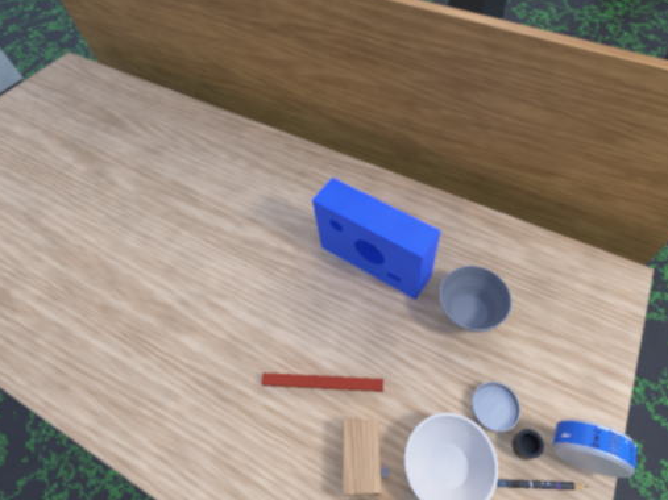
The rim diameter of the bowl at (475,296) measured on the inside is 0.10m.
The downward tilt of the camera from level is 57°.
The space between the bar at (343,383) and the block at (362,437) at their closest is 0.04m.
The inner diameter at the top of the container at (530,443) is 0.02m.
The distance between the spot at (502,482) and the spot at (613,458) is 0.13m.
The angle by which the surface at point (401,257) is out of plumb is 0°.
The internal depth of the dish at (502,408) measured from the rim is 0.01m.
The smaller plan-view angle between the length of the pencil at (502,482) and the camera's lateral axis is 5°.
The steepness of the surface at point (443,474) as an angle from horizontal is 0°.
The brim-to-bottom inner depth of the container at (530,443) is 0.02m.
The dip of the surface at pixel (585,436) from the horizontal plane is 32°.
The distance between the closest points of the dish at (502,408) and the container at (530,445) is 0.01m.
